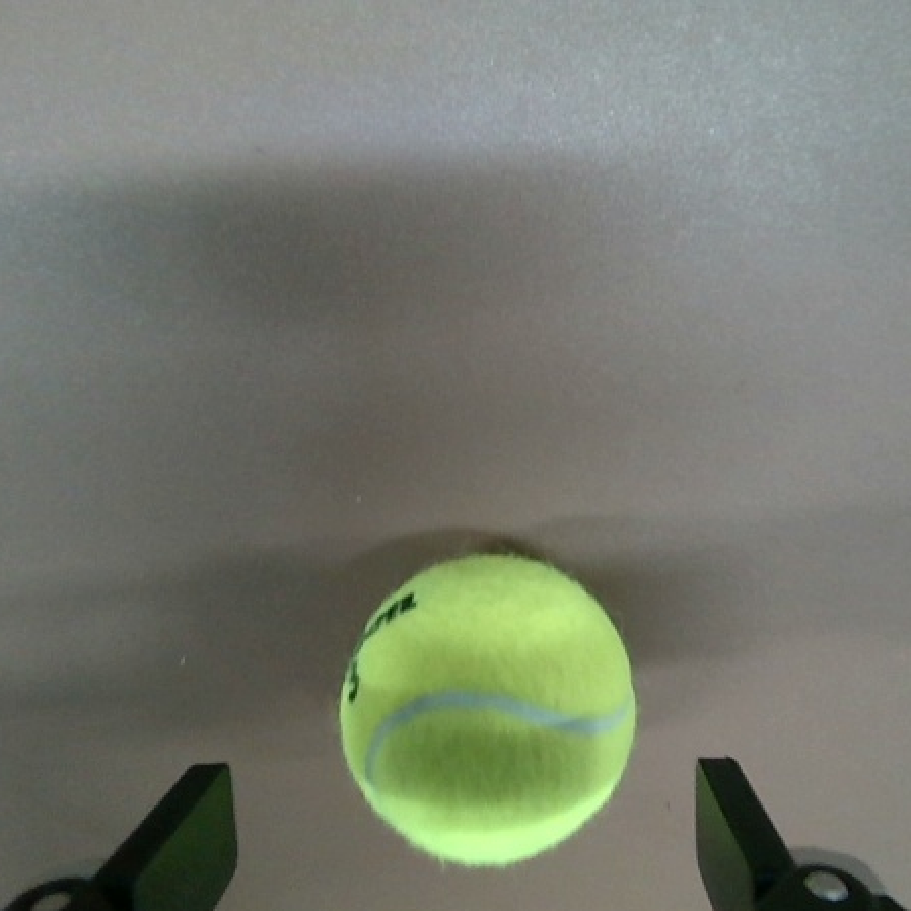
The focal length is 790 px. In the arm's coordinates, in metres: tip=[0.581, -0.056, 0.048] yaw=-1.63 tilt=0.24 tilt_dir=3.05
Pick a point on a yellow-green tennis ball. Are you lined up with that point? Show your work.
Yellow-green tennis ball: pixel (487, 694)
Spot straight below the gripper: (466, 775)
Offset right in the picture ~ 0.005 m
Offset up in the picture ~ 0.020 m
Picture right, in the arm's axes = (cos(yaw), sin(yaw)) = (cos(-1.63), sin(-1.63)) = (-0.059, -0.998)
Picture up, in the arm's axes = (-sin(yaw), cos(yaw)) = (0.998, -0.059)
Move = offset right * picture right + offset up * picture up = 0.005 * (-0.059, -0.998) + 0.020 * (0.998, -0.059) = (0.020, -0.006) m
Target = tip + move = (0.581, -0.056) + (0.020, -0.006) = (0.601, -0.062) m
Distance to move = sqrt(0.020**2 + (-0.006)**2) = 0.021 m
Lined up (within 0.02 m)? 0.021 >= 0.02, so no
